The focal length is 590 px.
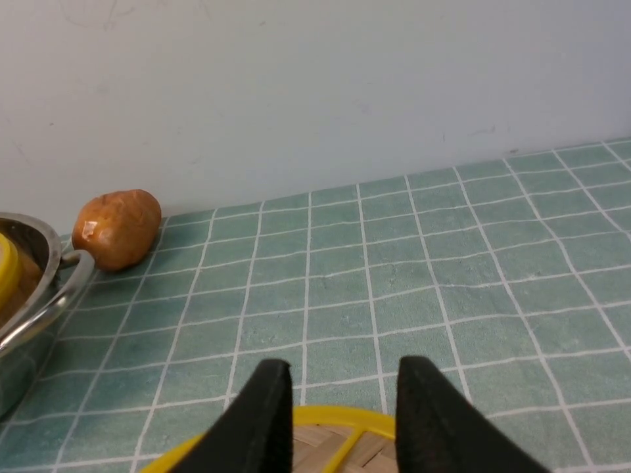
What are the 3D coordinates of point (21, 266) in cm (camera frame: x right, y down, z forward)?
(-18.9, 1.9, 38.2)

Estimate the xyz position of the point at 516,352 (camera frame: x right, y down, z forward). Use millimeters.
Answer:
(111, 64, 331)

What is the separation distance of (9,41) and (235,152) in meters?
0.202

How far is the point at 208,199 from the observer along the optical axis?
1.868 ft

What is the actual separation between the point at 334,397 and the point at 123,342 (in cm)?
16.5

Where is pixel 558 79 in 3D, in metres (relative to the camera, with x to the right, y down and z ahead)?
(0.204, -0.132, 0.506)

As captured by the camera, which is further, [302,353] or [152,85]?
[152,85]

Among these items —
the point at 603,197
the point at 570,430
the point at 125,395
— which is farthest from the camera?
the point at 603,197

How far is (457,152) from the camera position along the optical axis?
543 mm

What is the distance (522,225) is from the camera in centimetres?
44.3

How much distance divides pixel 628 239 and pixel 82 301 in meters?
0.400

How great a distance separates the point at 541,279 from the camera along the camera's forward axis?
384mm

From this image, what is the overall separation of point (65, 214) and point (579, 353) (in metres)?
0.472

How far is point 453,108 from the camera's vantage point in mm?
519

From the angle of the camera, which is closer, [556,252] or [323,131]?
[556,252]

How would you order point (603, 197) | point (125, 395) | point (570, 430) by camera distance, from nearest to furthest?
1. point (570, 430)
2. point (125, 395)
3. point (603, 197)

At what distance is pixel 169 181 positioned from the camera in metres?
0.559

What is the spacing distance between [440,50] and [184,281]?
278 millimetres

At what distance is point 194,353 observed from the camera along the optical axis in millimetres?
384

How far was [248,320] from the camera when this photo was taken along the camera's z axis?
1.323 feet

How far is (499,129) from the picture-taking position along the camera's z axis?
531 mm

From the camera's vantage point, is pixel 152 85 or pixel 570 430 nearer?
pixel 570 430

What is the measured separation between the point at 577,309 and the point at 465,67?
0.236 m
